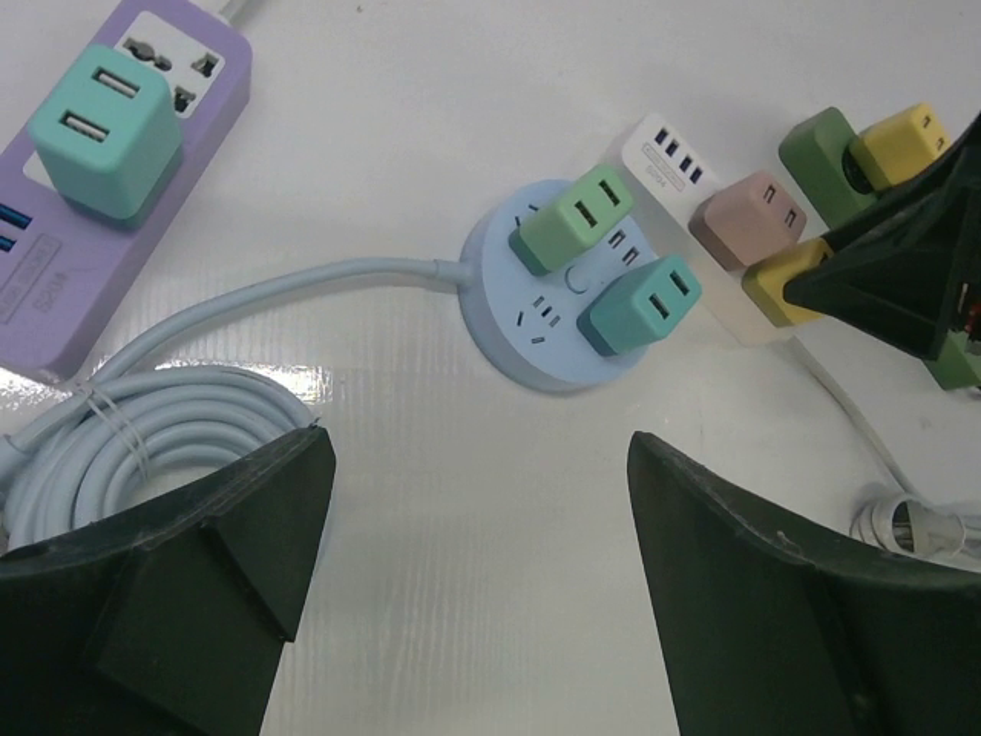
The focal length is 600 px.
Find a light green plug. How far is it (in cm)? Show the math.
Position in the image: (574, 223)
Edge pixels: (523, 262), (623, 183)
Span in the image = √((623 - 523)² + (262 - 183)²) = 127 px
Physical span ≈ 5.7 cm
Depth = focal length · physical span / span in the image = 600 · 5.7 / 127 = 26.9 cm
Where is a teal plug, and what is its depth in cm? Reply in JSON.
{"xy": [108, 137], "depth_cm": 17.8}
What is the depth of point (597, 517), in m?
0.320
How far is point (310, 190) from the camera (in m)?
0.280
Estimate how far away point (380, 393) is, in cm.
28.0
